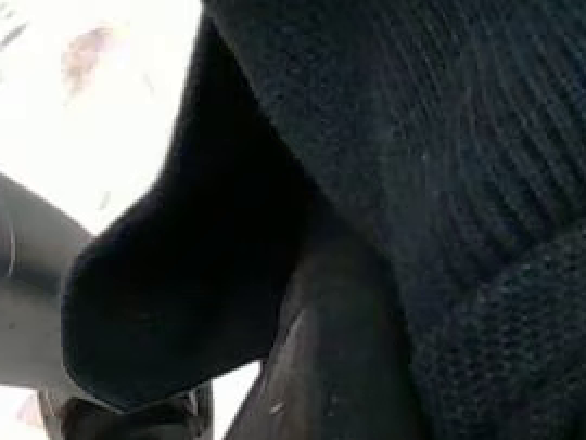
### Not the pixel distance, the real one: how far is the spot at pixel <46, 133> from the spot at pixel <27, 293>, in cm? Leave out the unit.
86.6

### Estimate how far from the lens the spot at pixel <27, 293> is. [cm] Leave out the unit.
33.6

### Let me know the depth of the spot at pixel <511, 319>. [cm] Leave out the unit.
5.6

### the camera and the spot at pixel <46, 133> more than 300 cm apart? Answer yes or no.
No.

